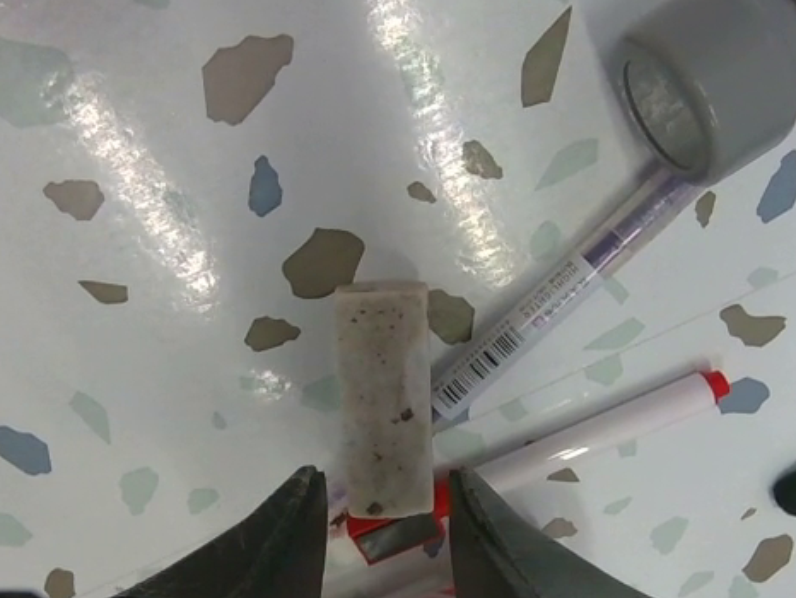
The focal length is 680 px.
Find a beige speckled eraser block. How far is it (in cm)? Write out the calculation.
Position in the image: (383, 344)
Edge pixels: (379, 282), (390, 516)
Size in pixels = √((390 - 379)² + (516 - 282)²) = 234 px
Real size ≈ 5.3 cm
Depth = focal length × real size / size in pixels = 680 × 5.3 / 234 = 15.4 cm
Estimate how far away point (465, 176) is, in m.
0.14
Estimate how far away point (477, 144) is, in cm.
13.8
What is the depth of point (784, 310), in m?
0.17
